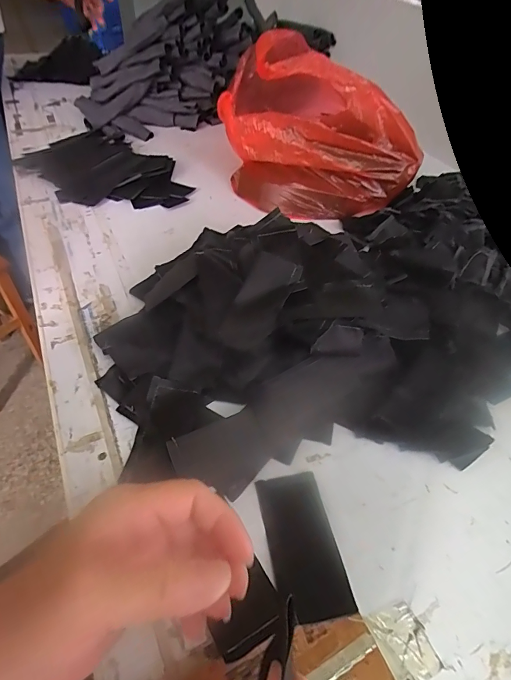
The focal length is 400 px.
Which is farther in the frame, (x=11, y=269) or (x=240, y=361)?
(x=11, y=269)

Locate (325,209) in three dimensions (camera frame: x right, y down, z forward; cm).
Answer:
(12.1, -22.6, 68.5)

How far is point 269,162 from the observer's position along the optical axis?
0.68 metres

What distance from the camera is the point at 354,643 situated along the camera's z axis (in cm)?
28.0

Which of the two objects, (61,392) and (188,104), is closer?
(61,392)

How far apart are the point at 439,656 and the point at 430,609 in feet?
0.09

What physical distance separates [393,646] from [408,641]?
1.3 cm

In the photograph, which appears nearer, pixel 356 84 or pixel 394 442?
pixel 394 442

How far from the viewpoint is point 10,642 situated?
131mm

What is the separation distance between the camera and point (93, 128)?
890 millimetres

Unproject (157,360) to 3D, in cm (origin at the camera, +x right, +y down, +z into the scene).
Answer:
(-10.6, 2.2, 42.8)

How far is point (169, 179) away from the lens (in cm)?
73.7

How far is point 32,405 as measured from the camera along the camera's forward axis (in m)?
1.28

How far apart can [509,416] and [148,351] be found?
1.316 feet

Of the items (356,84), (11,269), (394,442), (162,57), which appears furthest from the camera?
(11,269)

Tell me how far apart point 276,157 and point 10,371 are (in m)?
1.22

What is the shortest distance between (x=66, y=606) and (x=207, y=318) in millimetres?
323

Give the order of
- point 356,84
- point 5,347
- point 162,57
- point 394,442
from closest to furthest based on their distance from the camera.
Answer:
1. point 394,442
2. point 356,84
3. point 162,57
4. point 5,347

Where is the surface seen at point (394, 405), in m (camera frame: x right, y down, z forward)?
(0.145, 0.069, 0.412)

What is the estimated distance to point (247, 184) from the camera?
28.35 inches

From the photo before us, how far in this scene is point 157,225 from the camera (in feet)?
2.13

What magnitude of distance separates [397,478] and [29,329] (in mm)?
1161

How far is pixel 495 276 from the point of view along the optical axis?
1.811 ft
